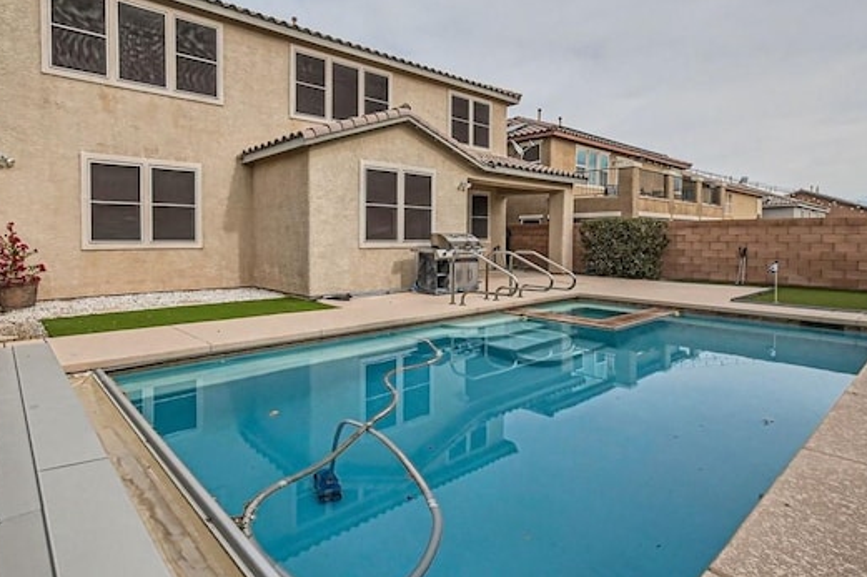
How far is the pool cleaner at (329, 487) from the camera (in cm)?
378.1
